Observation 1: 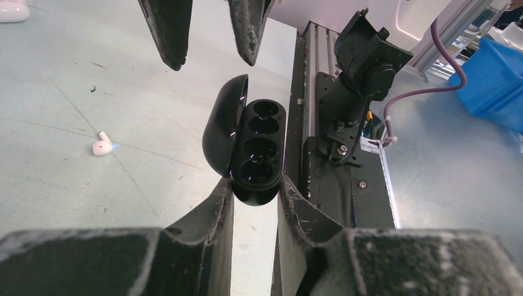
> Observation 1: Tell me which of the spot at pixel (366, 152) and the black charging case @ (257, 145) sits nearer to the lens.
The black charging case @ (257, 145).
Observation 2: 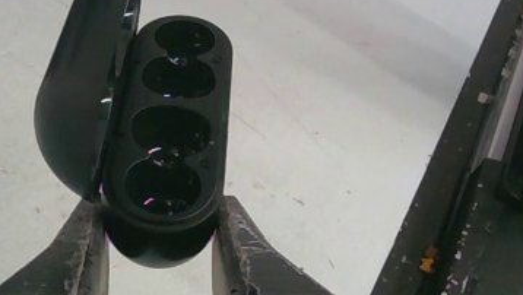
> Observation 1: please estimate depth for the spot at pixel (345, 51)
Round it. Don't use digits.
Thirty-five centimetres.
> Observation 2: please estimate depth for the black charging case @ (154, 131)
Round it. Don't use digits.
Thirteen centimetres.
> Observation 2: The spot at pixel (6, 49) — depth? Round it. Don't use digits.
Thirty-five centimetres.
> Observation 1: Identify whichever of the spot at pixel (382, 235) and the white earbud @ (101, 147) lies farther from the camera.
The white earbud @ (101, 147).
